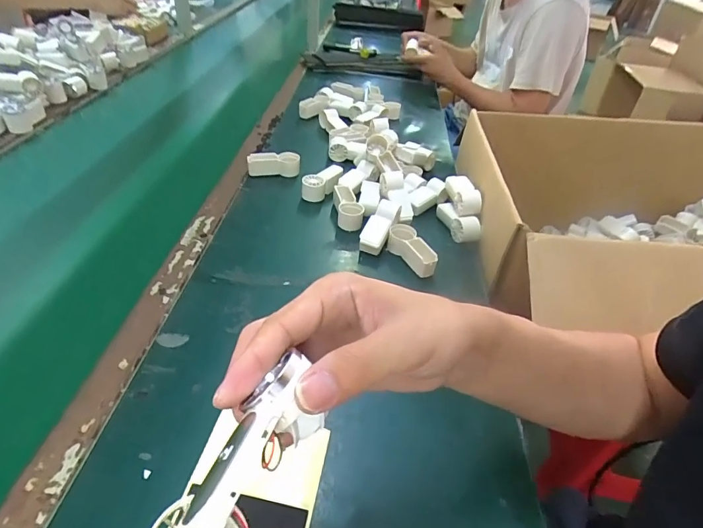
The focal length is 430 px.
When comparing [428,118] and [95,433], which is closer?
[95,433]

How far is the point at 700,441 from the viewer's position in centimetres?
28.3

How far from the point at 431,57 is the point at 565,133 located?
67.5 cm

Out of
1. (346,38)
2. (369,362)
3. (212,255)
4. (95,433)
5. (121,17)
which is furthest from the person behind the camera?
(346,38)

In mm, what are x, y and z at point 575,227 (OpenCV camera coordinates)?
(499, -80, 961)

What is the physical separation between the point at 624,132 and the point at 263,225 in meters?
0.779

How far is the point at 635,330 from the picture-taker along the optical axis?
0.547 m

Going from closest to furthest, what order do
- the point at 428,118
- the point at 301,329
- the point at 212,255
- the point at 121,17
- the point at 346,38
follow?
1. the point at 301,329
2. the point at 212,255
3. the point at 428,118
4. the point at 121,17
5. the point at 346,38

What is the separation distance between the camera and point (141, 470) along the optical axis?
36.9cm

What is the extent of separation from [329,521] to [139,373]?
0.242 m

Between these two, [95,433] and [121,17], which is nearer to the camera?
[95,433]

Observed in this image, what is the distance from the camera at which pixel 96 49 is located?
1.211 metres

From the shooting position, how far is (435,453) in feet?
1.350

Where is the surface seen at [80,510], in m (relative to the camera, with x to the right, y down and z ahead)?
(-0.212, 0.193, 0.338)

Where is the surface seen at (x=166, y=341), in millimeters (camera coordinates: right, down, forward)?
(-207, 87, 483)

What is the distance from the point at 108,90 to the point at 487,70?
1187 mm

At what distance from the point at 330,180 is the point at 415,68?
90.2 centimetres

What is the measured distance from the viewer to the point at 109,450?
14.83 inches

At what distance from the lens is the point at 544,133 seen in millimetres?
867

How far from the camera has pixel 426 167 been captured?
85.6 cm

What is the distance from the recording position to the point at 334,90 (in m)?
1.176

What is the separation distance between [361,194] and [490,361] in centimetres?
48.7
